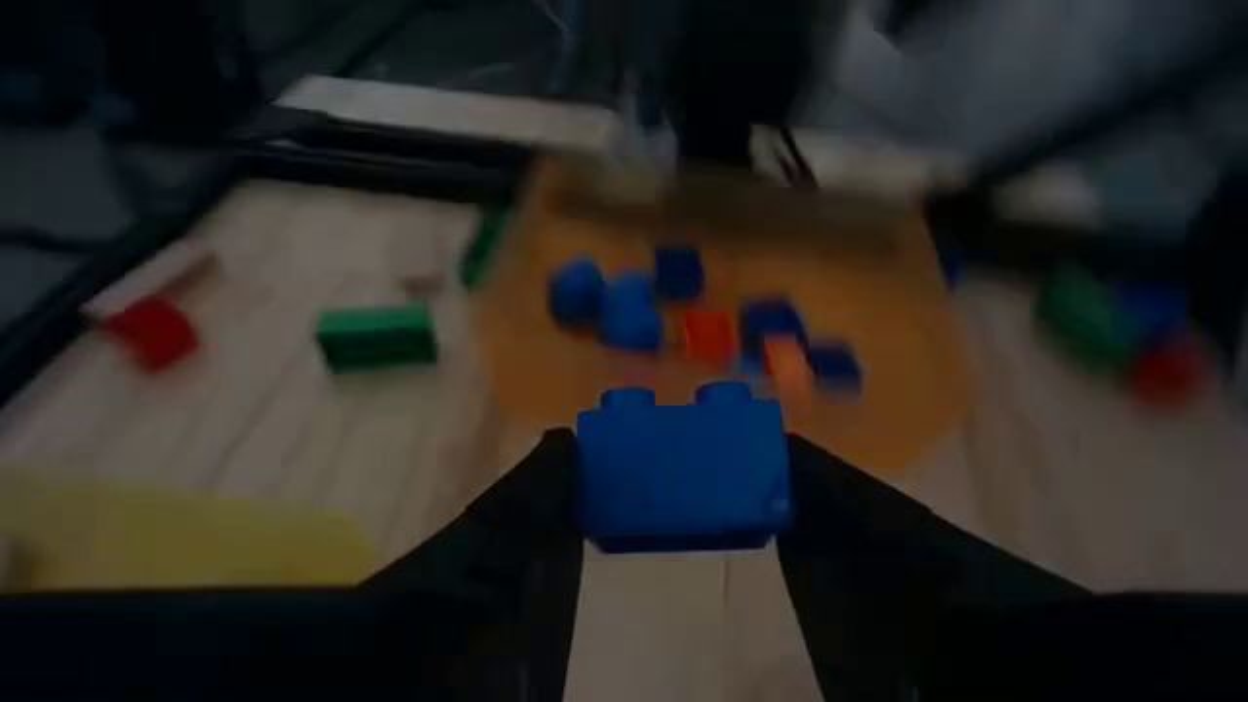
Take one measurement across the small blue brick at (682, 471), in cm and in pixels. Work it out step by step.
Actual size ≈ 2.1 cm
Edge pixels: (679, 406), (687, 548)
Size in pixels = sqrt((687 - 679)^2 + (548 - 406)^2) = 142 px
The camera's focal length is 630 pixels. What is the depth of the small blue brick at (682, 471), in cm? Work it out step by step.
Depth = focal length * actual size / size in pixels = 630 * 2.1 / 142 = 9.3 cm
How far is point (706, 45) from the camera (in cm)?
38.9
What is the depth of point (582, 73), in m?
2.607
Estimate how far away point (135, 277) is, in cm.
39.2
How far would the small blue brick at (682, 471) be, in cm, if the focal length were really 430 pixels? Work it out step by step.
Depth = focal length * actual size / size in pixels = 430 * 2.1 / 142 = 6.4 cm
